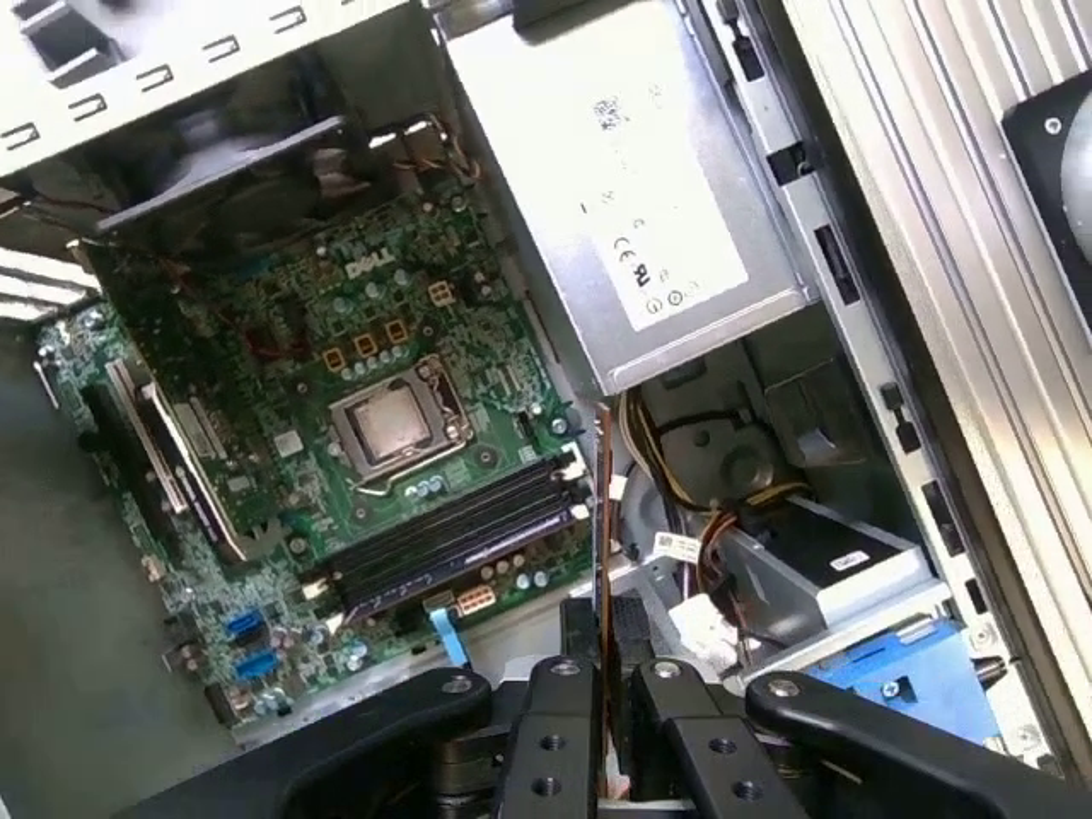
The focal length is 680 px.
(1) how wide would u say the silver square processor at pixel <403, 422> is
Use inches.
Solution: Somewhere near 2.6 in.
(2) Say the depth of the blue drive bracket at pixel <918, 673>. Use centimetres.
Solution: Maybe 22.4 cm.
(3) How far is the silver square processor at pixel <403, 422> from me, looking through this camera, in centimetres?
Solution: The depth is 36.3 cm.
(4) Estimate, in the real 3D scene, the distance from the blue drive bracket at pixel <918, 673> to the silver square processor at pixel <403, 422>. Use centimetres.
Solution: I get 25.9 cm.
